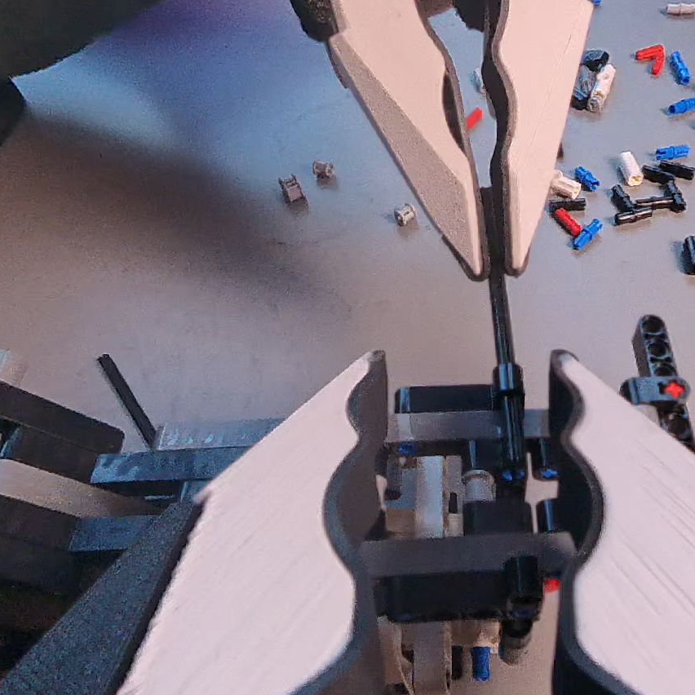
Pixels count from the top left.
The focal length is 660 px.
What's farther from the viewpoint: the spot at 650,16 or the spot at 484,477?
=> the spot at 650,16
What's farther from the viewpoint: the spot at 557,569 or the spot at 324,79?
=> the spot at 324,79
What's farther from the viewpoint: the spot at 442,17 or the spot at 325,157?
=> the spot at 442,17
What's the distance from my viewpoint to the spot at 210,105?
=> 391 mm
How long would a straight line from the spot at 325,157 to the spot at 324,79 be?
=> 69 mm
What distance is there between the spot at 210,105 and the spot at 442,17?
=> 144 mm
